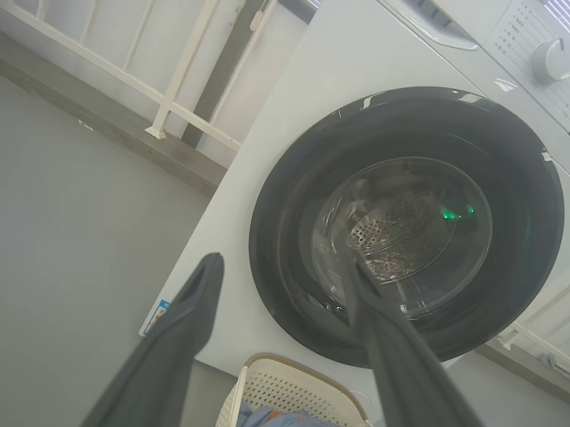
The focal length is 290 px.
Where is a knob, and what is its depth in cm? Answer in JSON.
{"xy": [553, 59], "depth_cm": 36.2}
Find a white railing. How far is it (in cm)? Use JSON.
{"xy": [170, 100], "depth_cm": 122.9}
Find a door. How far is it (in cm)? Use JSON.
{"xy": [521, 225], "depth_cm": 42.9}
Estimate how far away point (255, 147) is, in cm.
41.7
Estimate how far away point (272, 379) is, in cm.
59.7
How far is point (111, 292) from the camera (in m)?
0.647
